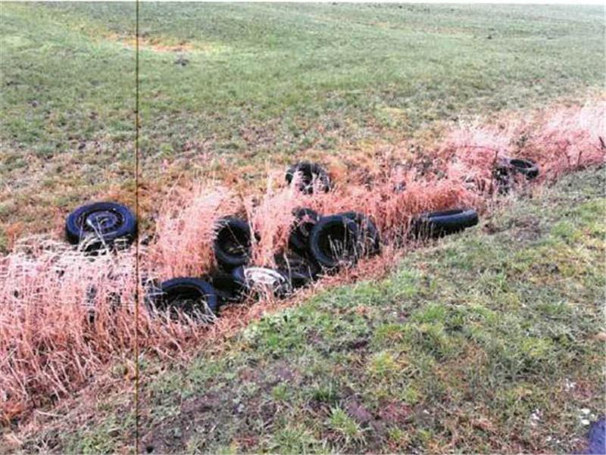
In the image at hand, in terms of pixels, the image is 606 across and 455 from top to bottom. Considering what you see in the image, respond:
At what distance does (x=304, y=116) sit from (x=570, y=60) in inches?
468

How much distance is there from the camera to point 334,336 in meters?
4.15

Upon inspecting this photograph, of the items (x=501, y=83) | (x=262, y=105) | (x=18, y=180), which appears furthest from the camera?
(x=501, y=83)

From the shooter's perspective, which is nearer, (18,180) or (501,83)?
(18,180)

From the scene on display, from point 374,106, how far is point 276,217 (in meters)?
6.71

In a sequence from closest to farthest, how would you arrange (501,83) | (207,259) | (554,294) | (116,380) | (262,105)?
(116,380), (554,294), (207,259), (262,105), (501,83)

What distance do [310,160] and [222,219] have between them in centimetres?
316

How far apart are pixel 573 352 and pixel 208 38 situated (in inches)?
687

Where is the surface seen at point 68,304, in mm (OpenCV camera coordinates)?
(-1961, 646, 4391)

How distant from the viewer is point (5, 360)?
4023mm

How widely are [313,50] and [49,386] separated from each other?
15.6m

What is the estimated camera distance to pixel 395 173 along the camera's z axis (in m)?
7.83

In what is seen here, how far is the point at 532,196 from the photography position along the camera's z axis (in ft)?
23.9

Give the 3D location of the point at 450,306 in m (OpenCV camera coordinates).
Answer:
(1.26, 0.68, 4.50)

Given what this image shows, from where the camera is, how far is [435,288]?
189 inches

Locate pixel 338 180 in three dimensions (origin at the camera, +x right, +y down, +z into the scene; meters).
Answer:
(0.54, -0.71, 7.98)

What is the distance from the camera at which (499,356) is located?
3.92 metres

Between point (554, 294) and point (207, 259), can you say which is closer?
point (554, 294)

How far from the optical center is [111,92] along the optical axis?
11.6 metres

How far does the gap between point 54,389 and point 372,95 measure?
10.4 metres

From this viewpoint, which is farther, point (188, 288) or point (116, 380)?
point (188, 288)

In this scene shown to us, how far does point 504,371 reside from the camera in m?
3.79

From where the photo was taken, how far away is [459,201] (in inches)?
282
